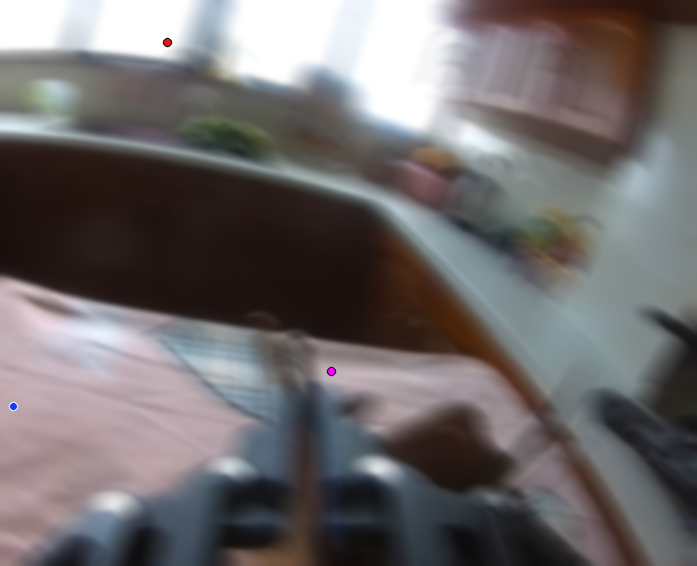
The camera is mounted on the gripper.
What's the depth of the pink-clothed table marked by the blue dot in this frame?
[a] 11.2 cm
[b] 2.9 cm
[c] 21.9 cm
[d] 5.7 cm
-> [c]
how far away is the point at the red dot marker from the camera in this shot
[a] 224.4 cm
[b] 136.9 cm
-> [b]
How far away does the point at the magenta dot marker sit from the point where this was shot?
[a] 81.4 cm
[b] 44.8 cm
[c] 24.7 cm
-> [b]
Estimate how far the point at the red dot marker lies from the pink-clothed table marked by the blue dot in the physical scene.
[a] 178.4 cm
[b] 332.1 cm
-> [a]
